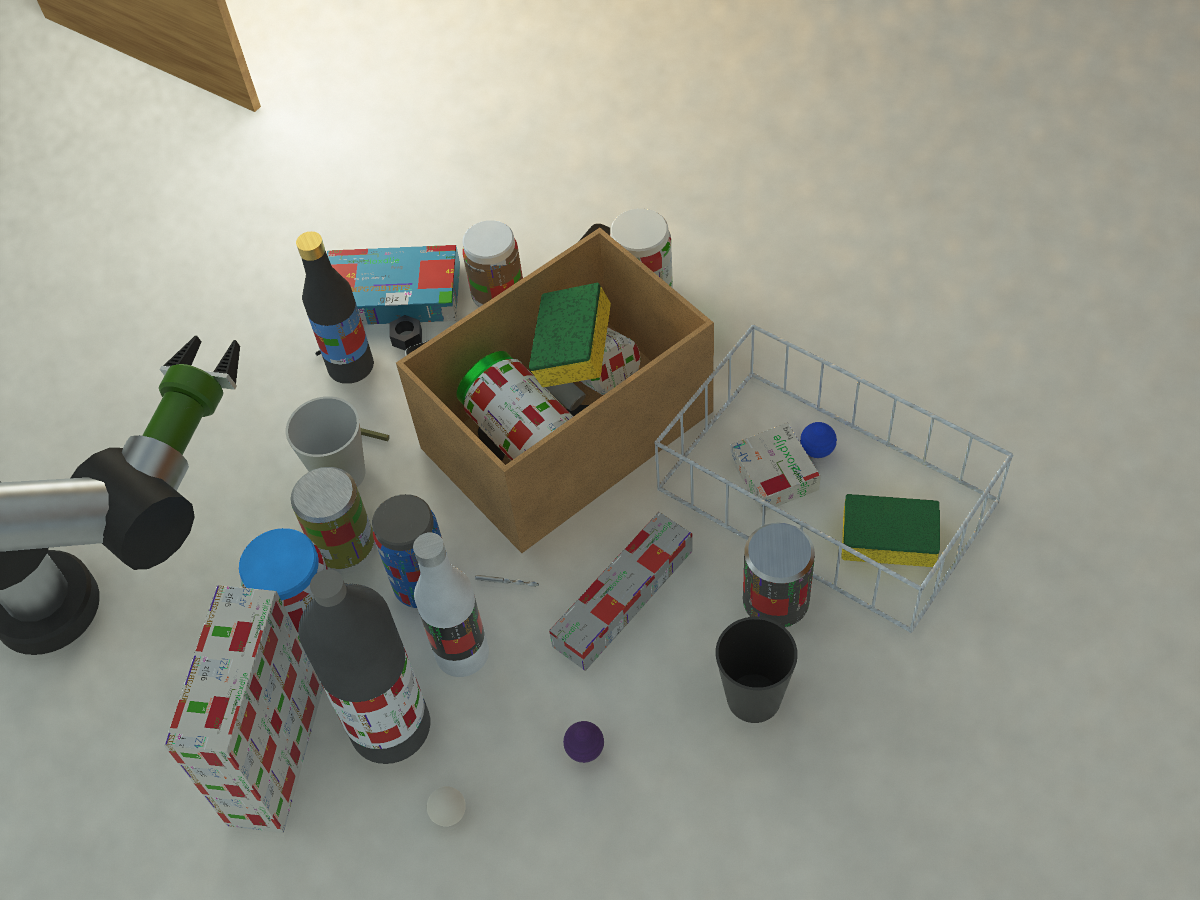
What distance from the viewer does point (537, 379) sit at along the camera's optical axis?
5.380 ft

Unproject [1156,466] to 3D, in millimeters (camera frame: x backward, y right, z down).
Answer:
(-1677, 647, 19)

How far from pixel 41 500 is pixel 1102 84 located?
1516 mm

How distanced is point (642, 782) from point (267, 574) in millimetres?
447

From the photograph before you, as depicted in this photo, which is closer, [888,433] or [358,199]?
[888,433]

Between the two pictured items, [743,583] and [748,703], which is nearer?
[748,703]

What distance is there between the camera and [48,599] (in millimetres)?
1601

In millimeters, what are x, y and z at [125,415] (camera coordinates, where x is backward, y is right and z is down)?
(-1817, -598, -43)

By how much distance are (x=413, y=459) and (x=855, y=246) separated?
0.646m

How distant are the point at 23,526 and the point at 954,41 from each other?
57.18 inches

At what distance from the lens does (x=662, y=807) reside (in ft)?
4.861

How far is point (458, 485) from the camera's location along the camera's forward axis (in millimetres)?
1716

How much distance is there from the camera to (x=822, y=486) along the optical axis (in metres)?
1.690

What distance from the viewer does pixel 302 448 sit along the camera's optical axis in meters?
1.701

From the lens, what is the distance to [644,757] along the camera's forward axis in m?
1.514

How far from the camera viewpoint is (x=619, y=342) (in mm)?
1671

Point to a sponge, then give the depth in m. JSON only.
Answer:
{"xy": [570, 335], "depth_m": 1.630}

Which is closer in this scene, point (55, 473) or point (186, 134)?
point (55, 473)
